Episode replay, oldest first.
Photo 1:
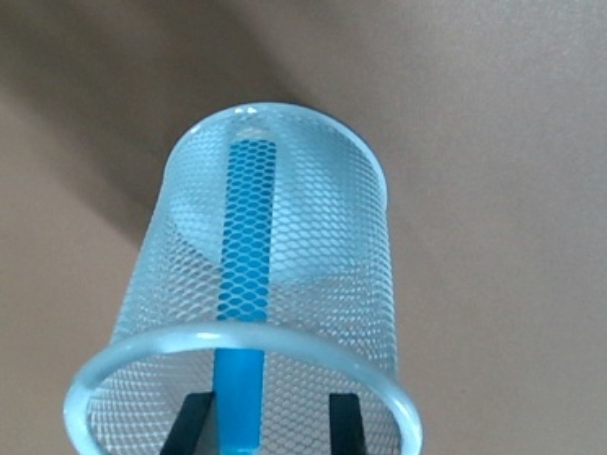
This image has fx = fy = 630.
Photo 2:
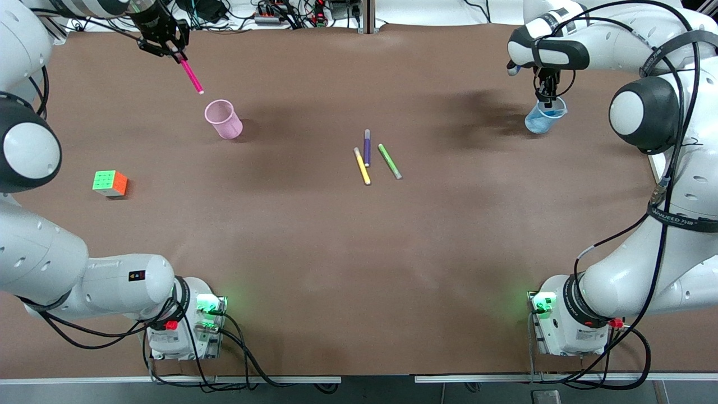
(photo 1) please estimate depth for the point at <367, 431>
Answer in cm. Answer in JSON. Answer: {"value_cm": 16.7}
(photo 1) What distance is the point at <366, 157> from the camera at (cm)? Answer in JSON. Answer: {"value_cm": 20.1}
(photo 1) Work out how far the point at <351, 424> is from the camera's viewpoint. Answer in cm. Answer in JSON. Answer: {"value_cm": 14.2}
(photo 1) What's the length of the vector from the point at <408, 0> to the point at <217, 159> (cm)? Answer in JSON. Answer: {"value_cm": 7.0}
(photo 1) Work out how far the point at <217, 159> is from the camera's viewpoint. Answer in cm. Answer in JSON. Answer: {"value_cm": 17.5}
